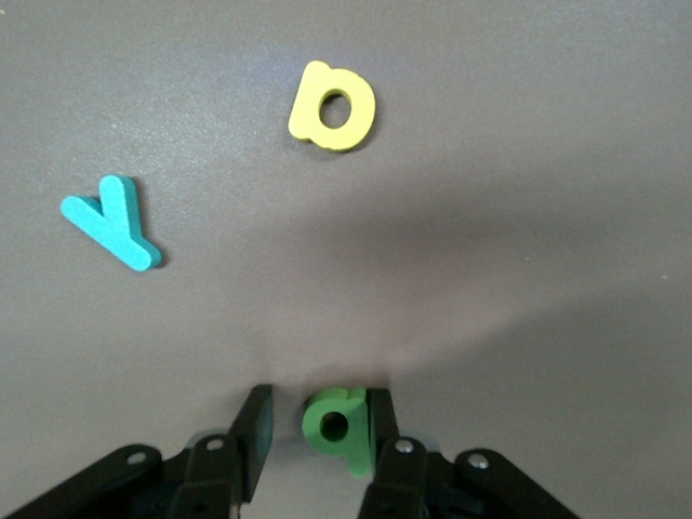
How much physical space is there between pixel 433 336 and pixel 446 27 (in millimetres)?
103

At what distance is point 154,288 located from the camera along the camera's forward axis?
150 mm

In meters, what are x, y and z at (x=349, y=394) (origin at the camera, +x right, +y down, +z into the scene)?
(0.000, 0.048, 0.152)

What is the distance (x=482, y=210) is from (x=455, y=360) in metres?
0.06

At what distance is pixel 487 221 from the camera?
0.466 feet

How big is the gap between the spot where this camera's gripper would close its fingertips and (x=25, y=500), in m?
0.12

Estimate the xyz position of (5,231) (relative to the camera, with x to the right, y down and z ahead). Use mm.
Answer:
(-122, -10, 148)

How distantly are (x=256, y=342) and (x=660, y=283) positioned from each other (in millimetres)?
144

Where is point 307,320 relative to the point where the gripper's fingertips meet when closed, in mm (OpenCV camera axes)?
(-4, -38, -14)

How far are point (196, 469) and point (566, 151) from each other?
14.6 cm

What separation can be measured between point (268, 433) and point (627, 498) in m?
0.14

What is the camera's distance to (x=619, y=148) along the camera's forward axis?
0.448 feet

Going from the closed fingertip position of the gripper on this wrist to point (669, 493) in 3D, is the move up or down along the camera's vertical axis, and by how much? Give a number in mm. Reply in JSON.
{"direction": "down", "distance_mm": 29}

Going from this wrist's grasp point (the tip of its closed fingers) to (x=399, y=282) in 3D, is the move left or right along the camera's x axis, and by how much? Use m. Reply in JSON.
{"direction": "right", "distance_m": 0.029}

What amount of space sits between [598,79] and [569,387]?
106 mm

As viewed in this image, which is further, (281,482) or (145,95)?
(281,482)

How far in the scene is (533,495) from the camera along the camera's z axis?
0.10m

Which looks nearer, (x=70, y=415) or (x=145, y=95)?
(x=145, y=95)

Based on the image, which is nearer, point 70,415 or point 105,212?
point 105,212

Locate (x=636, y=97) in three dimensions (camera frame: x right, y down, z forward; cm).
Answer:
(9.3, -5.3, 13.4)

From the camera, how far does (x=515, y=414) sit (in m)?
0.15

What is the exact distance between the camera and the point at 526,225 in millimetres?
142

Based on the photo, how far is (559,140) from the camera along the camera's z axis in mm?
137

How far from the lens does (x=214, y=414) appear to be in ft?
0.52

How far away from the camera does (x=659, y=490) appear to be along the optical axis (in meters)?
0.16
